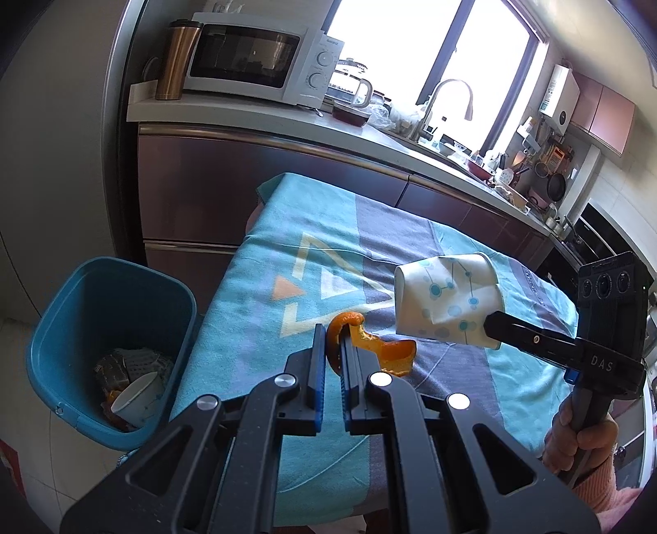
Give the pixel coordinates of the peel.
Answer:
(371,346)

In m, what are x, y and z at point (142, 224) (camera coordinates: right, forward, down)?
(-0.499, 0.529, -0.110)

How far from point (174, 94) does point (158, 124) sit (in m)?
0.089

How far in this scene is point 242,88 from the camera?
52.7cm

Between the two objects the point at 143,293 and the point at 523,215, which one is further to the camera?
the point at 523,215

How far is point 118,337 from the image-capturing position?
0.268 meters

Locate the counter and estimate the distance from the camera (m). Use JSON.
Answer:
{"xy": [255, 312], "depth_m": 0.199}

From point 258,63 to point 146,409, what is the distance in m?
0.771

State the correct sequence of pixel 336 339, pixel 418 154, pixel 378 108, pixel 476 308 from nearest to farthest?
pixel 336 339 → pixel 476 308 → pixel 418 154 → pixel 378 108

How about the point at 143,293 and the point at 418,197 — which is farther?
the point at 418,197

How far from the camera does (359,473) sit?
0.420 ft

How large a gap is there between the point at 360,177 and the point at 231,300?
52.6 cm

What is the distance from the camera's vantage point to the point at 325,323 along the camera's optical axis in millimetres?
211

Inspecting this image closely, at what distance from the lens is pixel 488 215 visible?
886 millimetres

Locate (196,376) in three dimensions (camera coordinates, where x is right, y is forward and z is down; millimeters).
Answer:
(-90, 142, 74)

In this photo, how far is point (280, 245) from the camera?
10.66 inches

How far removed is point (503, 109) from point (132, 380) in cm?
225.8

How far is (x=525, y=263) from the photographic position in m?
1.344

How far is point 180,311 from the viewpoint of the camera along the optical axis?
254mm
